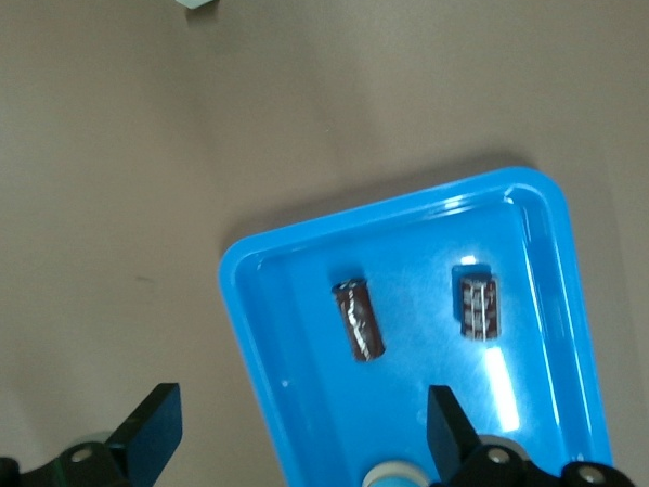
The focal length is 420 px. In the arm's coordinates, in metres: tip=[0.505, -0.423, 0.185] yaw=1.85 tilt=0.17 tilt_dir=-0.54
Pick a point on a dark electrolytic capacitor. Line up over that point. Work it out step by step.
Dark electrolytic capacitor: pixel (352, 295)
Where the gripper would land: (346, 279)
Error right in the picture ≈ 0.006 m
Error up in the picture ≈ -0.007 m
Picture right, in the arm's axes = (cos(yaw), sin(yaw)) = (cos(1.85), sin(1.85)) = (-0.276, 0.961)
Picture up, in the arm's axes = (-sin(yaw), cos(yaw)) = (-0.961, -0.276)
Move = error right · picture right + error up · picture up = 0.006 · (-0.276, 0.961) + (-0.007) · (-0.961, -0.276) = (0.005, 0.008) m
New position = tip + move = (0.505, -0.423) + (0.005, 0.008) = (0.510, -0.415) m
Length of the move = √(0.005² + 0.008²) = 0.009 m
Lined up to begin with (within 0.02 m)? 0.009 < 0.02, so yes
